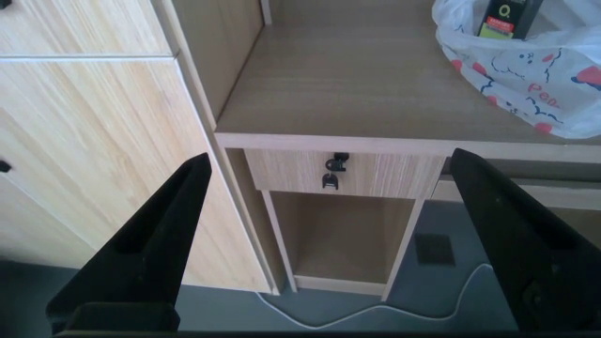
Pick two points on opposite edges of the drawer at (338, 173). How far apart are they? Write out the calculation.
Physical size: about 27.1 cm
Opposite edges: (251, 170), (438, 177)
Size in pixels = sqrt((438 - 251)^2 + (177 - 170)^2) = 187 px
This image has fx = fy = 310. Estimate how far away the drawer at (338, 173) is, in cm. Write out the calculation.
Depth = focal length * physical size / size in pixels = 310 * 27.1 / 187 = 44.9 cm
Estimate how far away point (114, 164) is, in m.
0.472
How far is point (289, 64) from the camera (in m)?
0.484
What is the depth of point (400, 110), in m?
0.401
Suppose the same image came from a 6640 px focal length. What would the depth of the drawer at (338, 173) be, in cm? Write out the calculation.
Depth = focal length * physical size / size in pixels = 6640 * 27.1 / 187 = 962.3 cm
